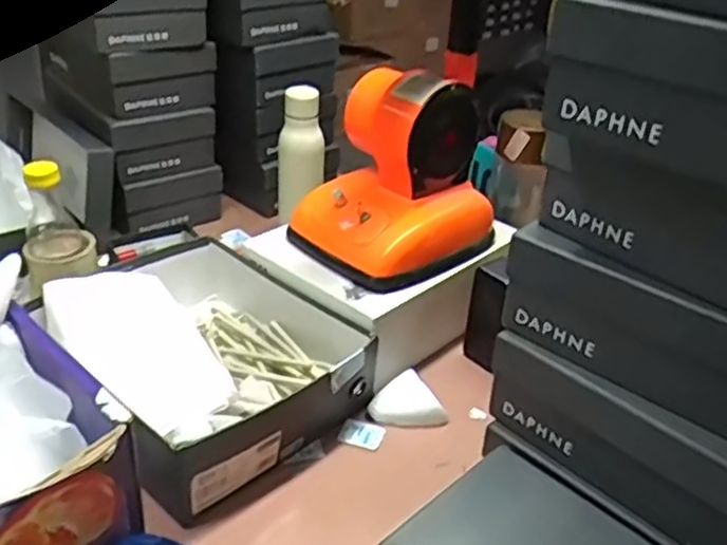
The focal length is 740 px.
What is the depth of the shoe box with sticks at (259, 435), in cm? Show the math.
Opposite edges: (192, 241), (192, 523)
Physical span ≈ 31.9 cm
Apparent span = 523 − 241 = 282 px
Distance from the camera = focal length × physical span / apparent span = 740 × 31.9 / 282 = 83.7 cm
